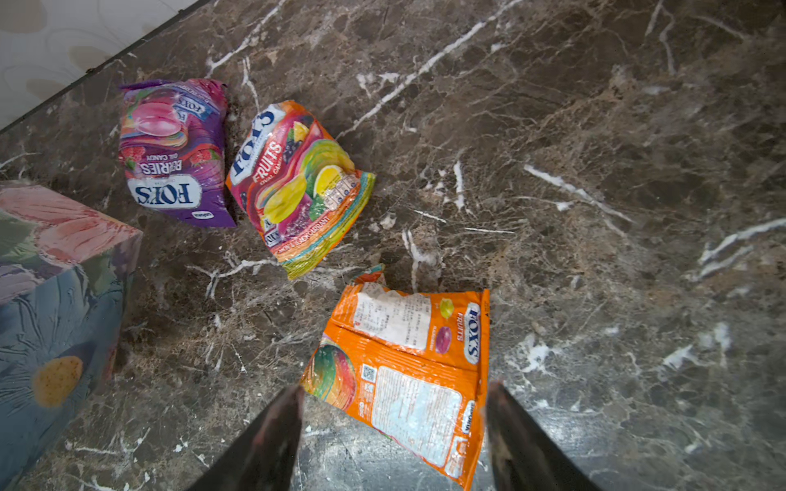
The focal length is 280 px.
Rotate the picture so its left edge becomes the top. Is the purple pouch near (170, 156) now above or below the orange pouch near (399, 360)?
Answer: Above.
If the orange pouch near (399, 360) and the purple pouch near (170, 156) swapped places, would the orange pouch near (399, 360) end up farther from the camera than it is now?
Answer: Yes.
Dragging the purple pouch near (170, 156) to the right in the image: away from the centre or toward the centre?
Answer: Toward the centre.
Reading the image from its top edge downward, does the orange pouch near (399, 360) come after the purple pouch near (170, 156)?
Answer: Yes.
